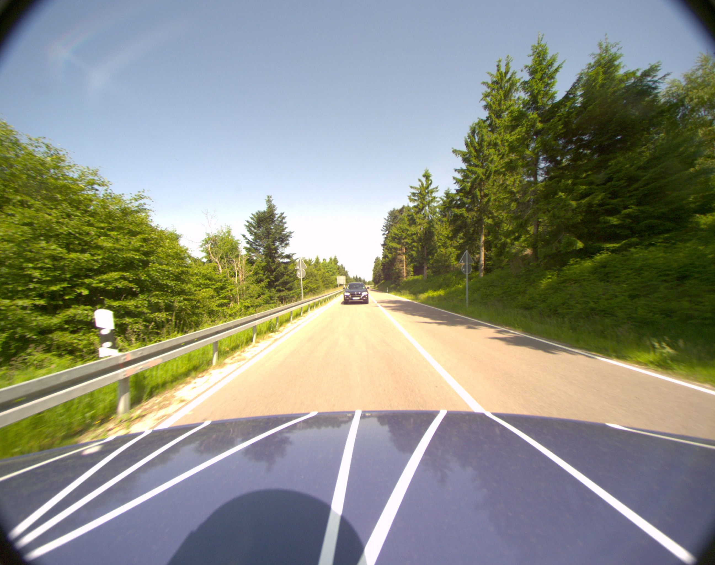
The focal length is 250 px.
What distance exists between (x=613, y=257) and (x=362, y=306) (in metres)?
13.1

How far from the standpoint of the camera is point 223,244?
81.2ft

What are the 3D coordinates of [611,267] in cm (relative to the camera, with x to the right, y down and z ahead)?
(992, -72, 988)

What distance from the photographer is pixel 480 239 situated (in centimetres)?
2633

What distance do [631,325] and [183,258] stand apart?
14.8 meters

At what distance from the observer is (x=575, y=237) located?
1242 cm

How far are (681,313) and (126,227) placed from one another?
16317mm

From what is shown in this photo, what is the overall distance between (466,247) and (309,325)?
22126mm

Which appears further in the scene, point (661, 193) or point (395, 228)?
point (395, 228)

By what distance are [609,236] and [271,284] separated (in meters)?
30.4

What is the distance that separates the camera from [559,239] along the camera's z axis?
1338cm

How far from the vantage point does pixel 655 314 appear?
7.04m

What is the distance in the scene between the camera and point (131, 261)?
280 inches

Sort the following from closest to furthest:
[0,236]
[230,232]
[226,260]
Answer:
[0,236] → [226,260] → [230,232]

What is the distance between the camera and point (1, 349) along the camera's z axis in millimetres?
5029

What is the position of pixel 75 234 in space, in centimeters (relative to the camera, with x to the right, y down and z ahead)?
(-678, -121, 600)

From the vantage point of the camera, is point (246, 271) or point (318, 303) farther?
point (246, 271)

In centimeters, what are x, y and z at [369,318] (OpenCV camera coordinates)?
(49, 157, 1197)

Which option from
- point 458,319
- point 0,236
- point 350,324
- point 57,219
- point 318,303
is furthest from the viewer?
point 318,303

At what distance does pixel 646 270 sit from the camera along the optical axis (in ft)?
28.9

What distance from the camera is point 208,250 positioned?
2023 centimetres

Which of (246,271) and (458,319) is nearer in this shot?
(458,319)

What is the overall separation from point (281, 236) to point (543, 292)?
88.5 ft
